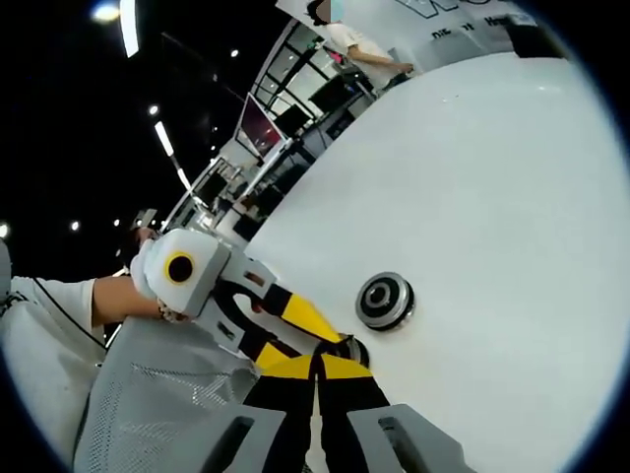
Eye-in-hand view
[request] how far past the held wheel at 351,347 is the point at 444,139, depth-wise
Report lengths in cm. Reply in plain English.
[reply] The point at 444,139 sits 8.0 centimeters further back.
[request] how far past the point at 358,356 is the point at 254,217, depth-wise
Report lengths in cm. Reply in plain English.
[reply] The point at 254,217 sits 310.6 centimeters further back.
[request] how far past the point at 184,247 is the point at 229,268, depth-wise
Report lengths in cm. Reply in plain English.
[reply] The point at 229,268 sits 3.1 centimeters further back.
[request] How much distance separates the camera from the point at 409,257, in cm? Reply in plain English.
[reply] Its depth is about 15.6 centimeters.
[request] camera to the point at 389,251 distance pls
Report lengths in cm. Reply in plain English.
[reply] 17.7 centimeters or so.
